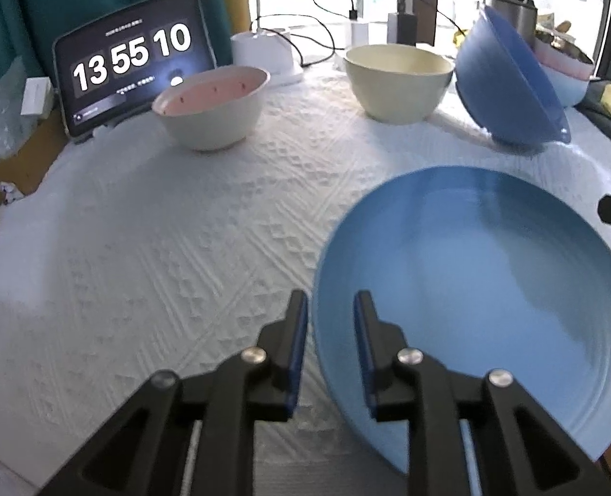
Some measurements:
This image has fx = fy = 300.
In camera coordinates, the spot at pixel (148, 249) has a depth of 200 mm.
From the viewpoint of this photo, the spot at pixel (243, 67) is 276 mm away.
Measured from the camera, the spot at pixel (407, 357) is 77 mm away.
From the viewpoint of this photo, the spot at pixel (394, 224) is 159 mm away.
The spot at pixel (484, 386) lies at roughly 64 mm from the camera.
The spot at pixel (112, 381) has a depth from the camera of 138 mm.
